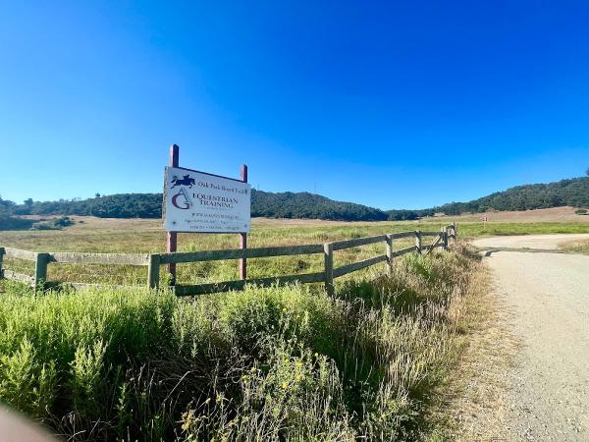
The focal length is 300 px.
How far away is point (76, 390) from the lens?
6.92 ft

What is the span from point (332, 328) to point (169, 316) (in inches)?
80.3

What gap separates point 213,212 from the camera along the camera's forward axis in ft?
22.3

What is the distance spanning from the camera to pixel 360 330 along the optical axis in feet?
13.8

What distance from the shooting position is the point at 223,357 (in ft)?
10.3

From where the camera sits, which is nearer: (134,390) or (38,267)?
(134,390)

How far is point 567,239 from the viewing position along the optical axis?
32.2m

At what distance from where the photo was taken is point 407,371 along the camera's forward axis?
3.37 m

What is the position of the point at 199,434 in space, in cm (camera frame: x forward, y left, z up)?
(237, 74, -167)

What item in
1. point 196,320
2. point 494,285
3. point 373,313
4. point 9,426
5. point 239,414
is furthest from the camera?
point 494,285

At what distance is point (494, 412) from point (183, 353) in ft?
10.4

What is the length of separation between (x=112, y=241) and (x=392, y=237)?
1246 inches

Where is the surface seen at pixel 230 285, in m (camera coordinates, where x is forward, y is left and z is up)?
(4.82, 1.02, -1.02)

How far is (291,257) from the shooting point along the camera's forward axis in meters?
15.4

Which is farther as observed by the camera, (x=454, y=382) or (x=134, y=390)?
(x=454, y=382)

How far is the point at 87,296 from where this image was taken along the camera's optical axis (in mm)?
3201

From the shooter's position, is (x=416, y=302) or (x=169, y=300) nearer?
(x=169, y=300)

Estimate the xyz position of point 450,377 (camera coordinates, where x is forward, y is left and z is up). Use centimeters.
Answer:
(366, -188, -189)

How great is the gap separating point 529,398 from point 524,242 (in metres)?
33.5

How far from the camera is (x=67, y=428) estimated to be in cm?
211

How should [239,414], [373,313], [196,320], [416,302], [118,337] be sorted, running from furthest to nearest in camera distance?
1. [416,302]
2. [373,313]
3. [196,320]
4. [118,337]
5. [239,414]

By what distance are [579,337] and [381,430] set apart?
4790 mm

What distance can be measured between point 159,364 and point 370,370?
215 centimetres
